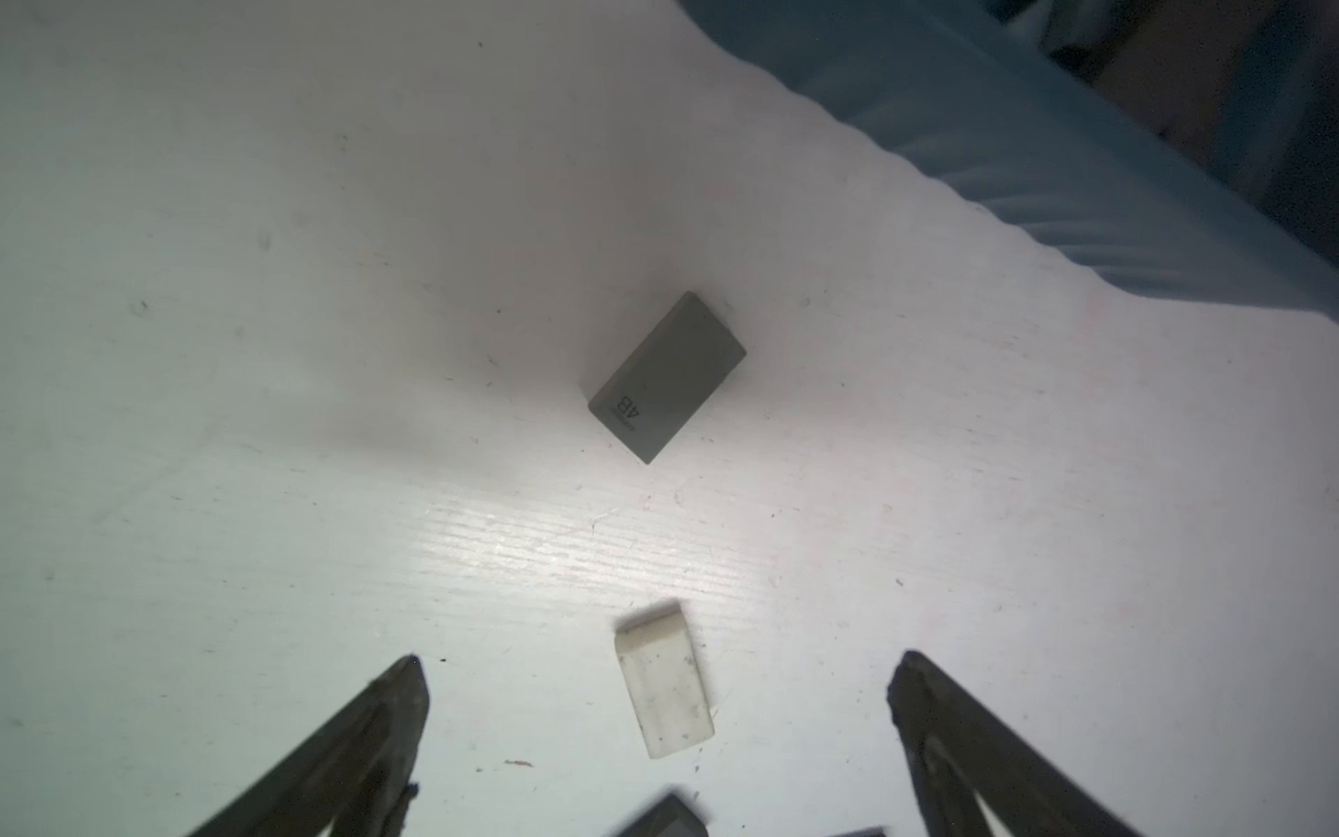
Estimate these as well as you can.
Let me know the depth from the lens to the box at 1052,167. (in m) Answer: It's about 0.10 meters away.
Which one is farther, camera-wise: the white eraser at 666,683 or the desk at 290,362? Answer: The white eraser sits farther back.
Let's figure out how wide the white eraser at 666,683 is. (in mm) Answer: 25 millimeters
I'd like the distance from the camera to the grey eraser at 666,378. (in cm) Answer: Looks like 14 centimeters.
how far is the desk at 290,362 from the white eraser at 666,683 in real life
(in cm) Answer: Roughly 15 centimeters.
